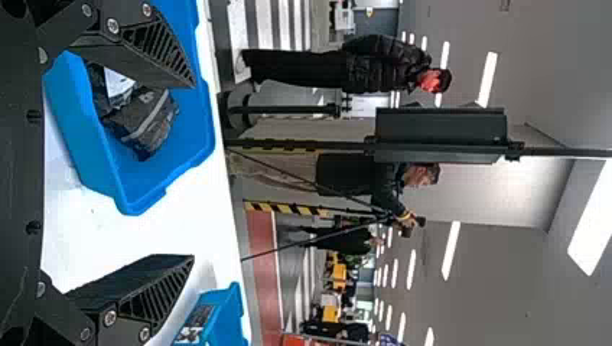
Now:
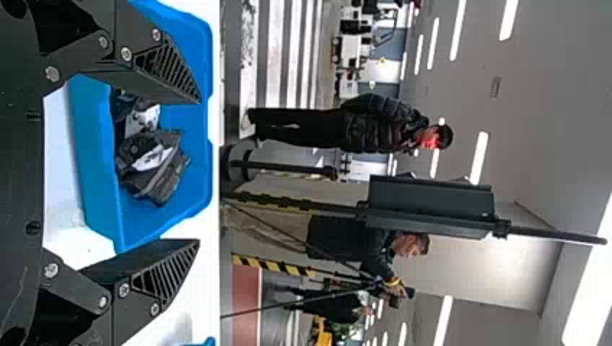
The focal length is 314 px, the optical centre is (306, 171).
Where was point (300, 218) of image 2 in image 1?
[307, 159]
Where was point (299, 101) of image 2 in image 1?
[293, 38]
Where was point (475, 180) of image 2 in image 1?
[484, 104]
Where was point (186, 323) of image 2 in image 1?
[209, 270]
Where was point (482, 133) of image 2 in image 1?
[491, 53]
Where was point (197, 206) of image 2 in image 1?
[201, 154]
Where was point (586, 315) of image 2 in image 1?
[593, 226]
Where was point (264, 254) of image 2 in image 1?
[275, 197]
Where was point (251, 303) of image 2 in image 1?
[268, 245]
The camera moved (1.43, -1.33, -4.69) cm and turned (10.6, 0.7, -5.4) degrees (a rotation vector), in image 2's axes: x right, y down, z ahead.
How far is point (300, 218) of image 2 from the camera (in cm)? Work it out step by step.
In image 1: (307, 159)
Lens distortion: small
With the camera's turn undone = (307, 159) rotated by (-10.6, -0.7, 5.4) degrees = (302, 217)
Disparity in x = 302 - 300 = 2 px, too small to triangulate
Depth ≈ 243.5 cm
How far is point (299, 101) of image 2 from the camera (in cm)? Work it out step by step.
In image 1: (293, 38)
Lens distortion: small
With the camera's turn undone = (293, 38) rotated by (-10.6, -0.7, 5.4) degrees = (299, 101)
Disparity in x = 299 - 299 = 0 px, too small to triangulate
Depth ≈ 509.2 cm
